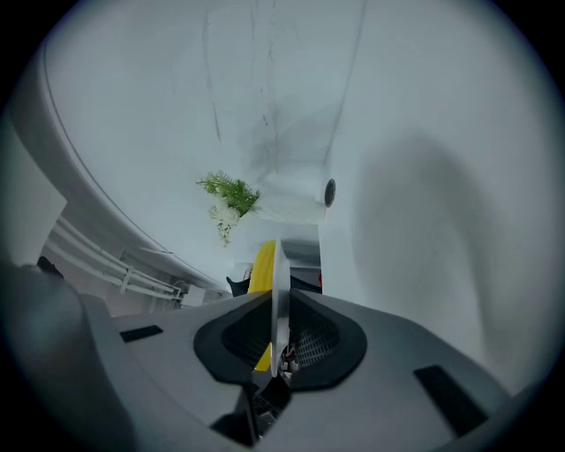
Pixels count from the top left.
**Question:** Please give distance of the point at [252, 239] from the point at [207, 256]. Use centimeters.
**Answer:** approx 70.3 centimeters

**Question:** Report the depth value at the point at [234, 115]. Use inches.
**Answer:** About 10.8 inches.

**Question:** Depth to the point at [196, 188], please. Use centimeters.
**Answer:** Somewhere near 49.8 centimeters.

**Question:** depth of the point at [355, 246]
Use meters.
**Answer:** Its depth is about 0.191 meters.

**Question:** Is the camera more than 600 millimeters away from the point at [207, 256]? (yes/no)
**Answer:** yes

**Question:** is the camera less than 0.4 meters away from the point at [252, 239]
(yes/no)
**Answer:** no

